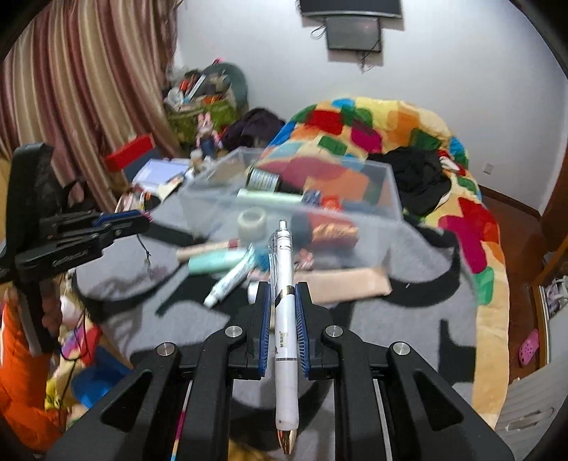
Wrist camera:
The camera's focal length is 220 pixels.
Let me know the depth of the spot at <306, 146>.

The camera is 704 mm from the spot at <306, 146>.

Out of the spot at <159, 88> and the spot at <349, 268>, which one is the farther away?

My answer is the spot at <159, 88>.

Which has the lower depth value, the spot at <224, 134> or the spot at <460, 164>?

The spot at <460, 164> is closer.

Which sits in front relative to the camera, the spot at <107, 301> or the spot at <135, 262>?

It's the spot at <107, 301>.

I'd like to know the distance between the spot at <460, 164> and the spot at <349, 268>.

That's roughly 886 mm.

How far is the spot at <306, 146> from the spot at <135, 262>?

Best guess: 635 mm.

